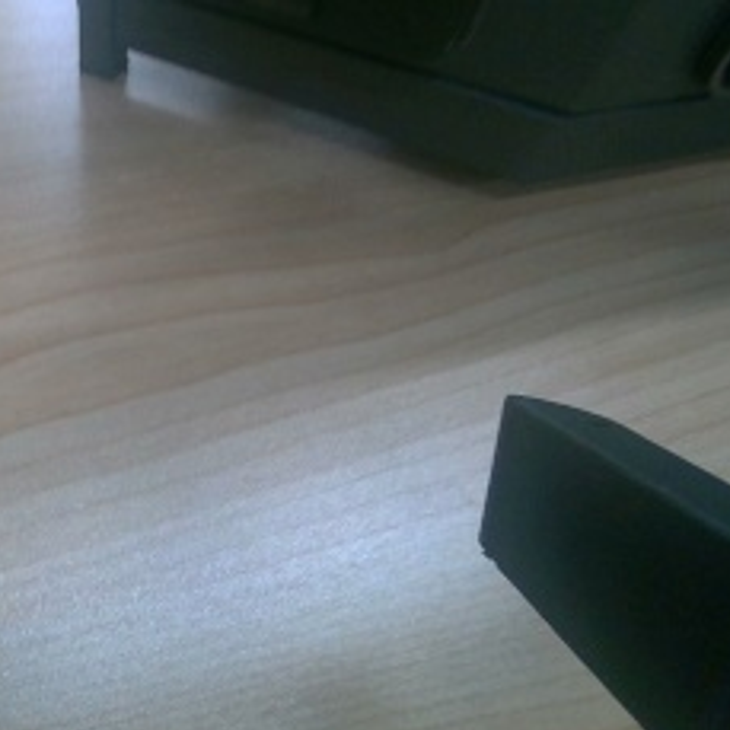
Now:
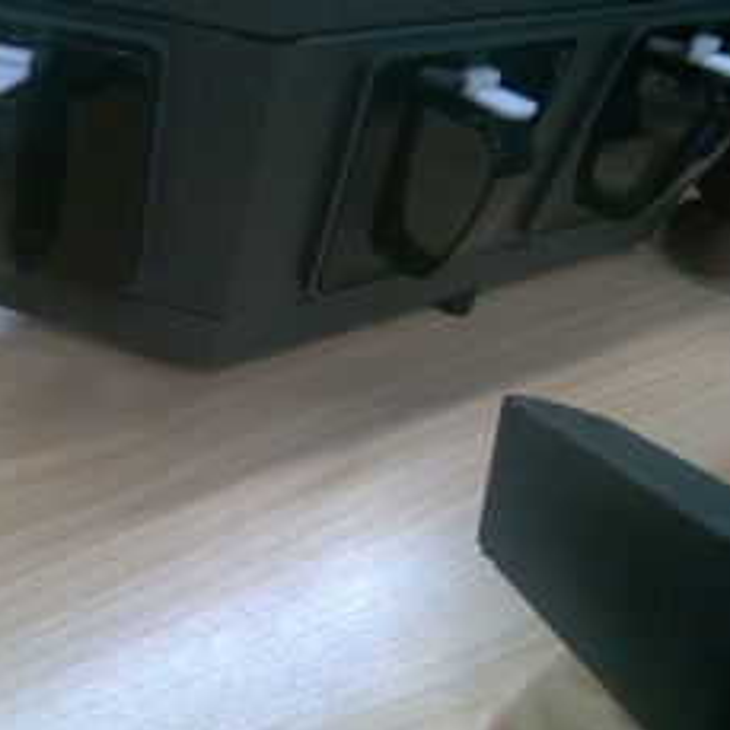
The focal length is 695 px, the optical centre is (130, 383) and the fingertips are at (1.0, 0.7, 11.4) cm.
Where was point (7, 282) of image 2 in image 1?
[249, 50]
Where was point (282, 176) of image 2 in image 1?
out of view
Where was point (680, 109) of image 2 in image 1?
out of view
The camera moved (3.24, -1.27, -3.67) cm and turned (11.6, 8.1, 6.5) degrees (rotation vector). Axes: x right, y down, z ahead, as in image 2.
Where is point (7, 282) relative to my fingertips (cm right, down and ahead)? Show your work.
In image 1: (249, 50)
Lens distortion: small
With the camera's turn undone = (249, 50) rotated by (-11.6, -8.1, -6.5) degrees = (117, 207)
Disparity in x = 117 - 7 = 110 px
Pixels from centre = 117 - 130 = -13 px
Depth = (focal length · move right - pixels from centre · move ahead) / disparity = (695 · 3.24 - (-13) · (-3.67)) / 110 = (2251.8 - 47.71) / 110 = 2204.09 / 110 = 20.0 cm
Right of the camera = (x - centre x) · depth / focal length = (7 - 130) · 20.0 / 695 = -3.5 cm
Down from the camera = (y - centre y) · depth / focal length = (282 - 383) · 20.0 / 695 = -2.9 cm
From the fingertips = (right, down, depth) - fingertips = (-3.5, -2.9, 20.0) - (1.0, 0.7, 11.4) = (-4.5, -3.6, 8.6) cm
Would the fingertips close on that exact spot? no
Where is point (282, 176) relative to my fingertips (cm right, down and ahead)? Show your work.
In image 1: out of view, so can't triangulate
Estimated depth ≈ 15.1 cm
Right of the camera = (x - centre x) · depth / focal length = (282 - 130) · 15.1 / 695 = 3.3 cm
Down from the camera = (y - centre y) · depth / focal length = (176 - 383) · 15.1 / 695 = -4.5 cm
From the fingertips = (right, down, depth) - fingertips = (3.3, -4.5, 15.1) - (1.0, 0.7, 11.4) = (2.3, -5.2, 3.7) cm
Would the fingertips close on that exact spot? no
